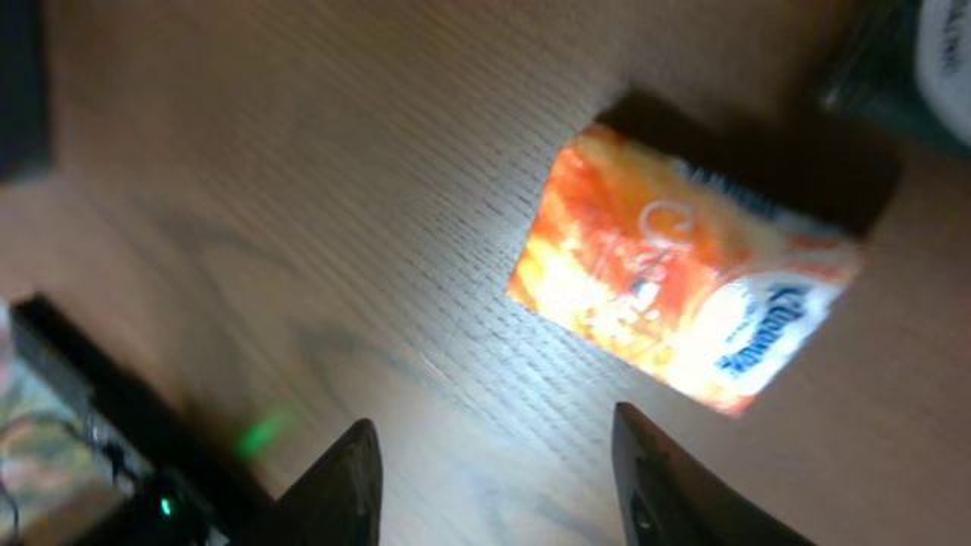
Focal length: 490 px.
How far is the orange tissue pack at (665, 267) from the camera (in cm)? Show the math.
Physical span ≈ 7.1 cm
Opposite edges: (539, 209), (809, 334)
Span in the image = √((809 − 539)² + (334 − 209)²) = 298 px
Distance from the camera = focal length × physical span / span in the image = 490 × 7.1 / 298 = 11.7 cm
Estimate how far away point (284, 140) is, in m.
0.204
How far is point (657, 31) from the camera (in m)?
0.129
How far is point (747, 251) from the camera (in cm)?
11.2
